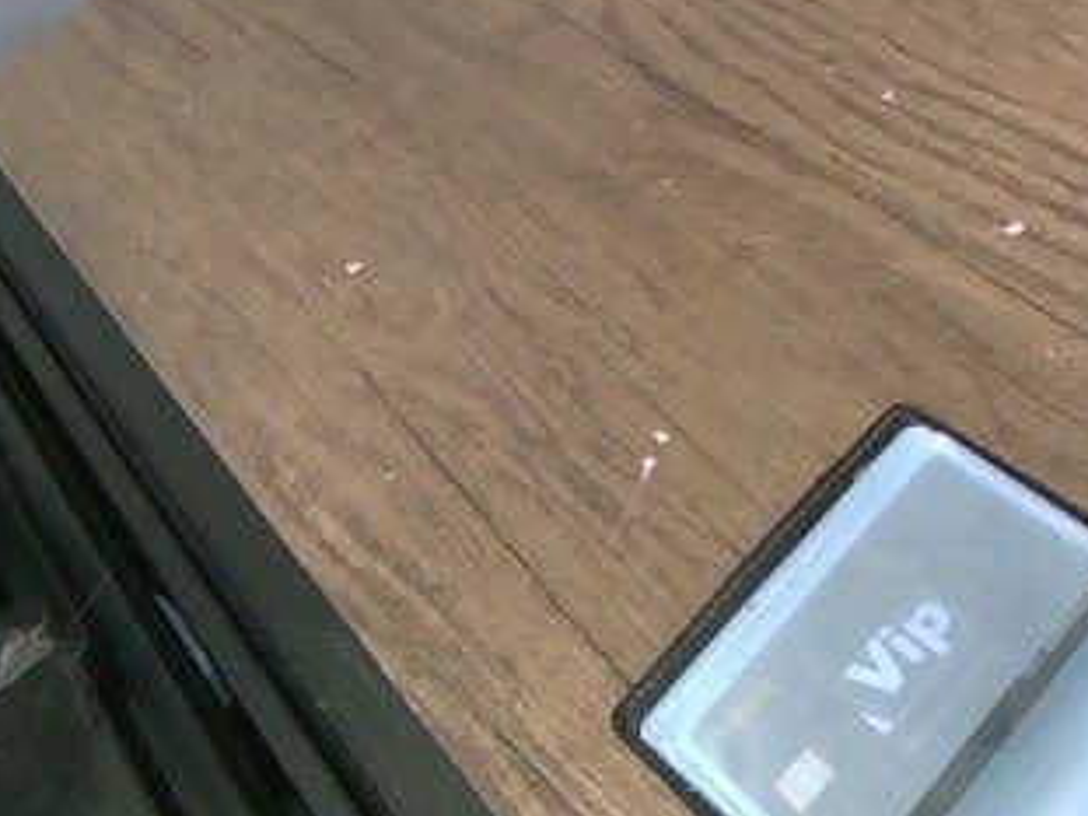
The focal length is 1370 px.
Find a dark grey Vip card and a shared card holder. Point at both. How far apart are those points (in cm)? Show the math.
Dark grey Vip card: pixel (890, 688), depth ~ 28.7 cm
Shared card holder: pixel (1005, 758), depth ~ 27.0 cm
Difference across the image ~ 2.2 cm
Depth difference = 28.7 - 27.0 = 1.7 cm
Straight-line distance = sqrt(difference across the image**2 + depth difference**2) = sqrt(2.2**2 + 1.7**2) = 2.8 cm
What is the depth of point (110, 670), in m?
0.369
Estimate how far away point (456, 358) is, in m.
0.404
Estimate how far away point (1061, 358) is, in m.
0.338
